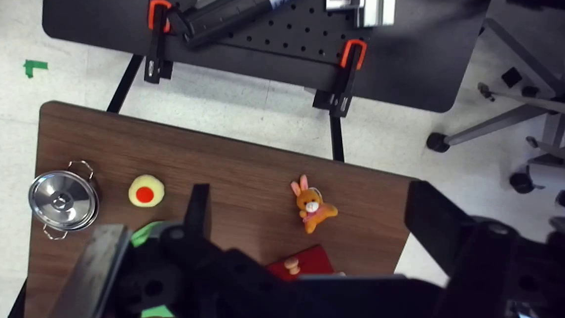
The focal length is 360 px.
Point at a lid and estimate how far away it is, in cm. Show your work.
Pixel: (61, 195)
Opposite edges: (28, 200), (97, 200)
Size in pixels = 97 - 28 = 69 px
True size: about 9.9 cm
Depth = focal length * true size / size in pixels = 360 * 9.9 / 69 = 51.7 cm
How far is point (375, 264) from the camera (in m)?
0.629
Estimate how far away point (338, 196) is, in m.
0.588
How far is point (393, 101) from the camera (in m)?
0.553
